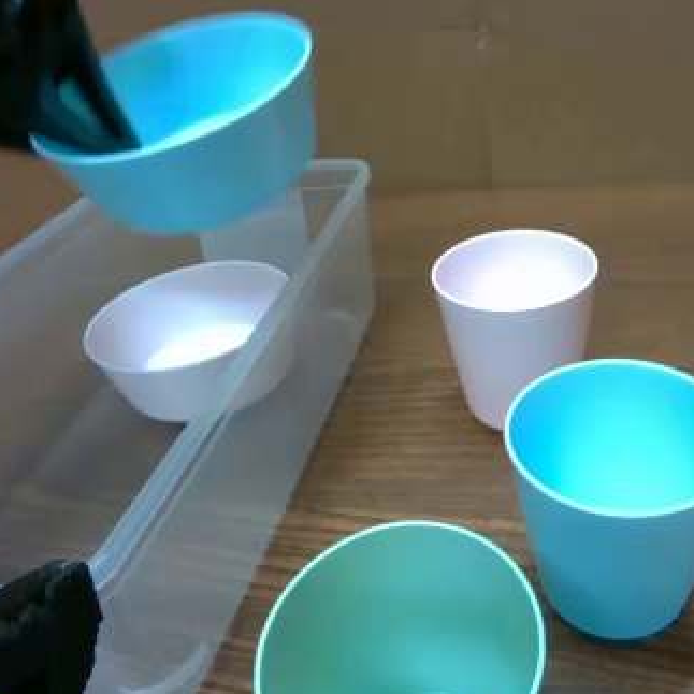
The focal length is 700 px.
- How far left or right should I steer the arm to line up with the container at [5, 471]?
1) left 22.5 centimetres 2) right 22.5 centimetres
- 1) left 22.5 centimetres
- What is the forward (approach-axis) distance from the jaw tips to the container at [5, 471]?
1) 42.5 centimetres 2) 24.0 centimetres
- 2) 24.0 centimetres
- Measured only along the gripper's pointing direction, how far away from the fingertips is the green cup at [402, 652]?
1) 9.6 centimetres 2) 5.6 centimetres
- 1) 9.6 centimetres
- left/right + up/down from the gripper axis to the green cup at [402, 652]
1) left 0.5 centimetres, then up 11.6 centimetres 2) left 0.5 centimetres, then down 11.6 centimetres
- 2) left 0.5 centimetres, then down 11.6 centimetres
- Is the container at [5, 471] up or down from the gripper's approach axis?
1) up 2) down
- 2) down
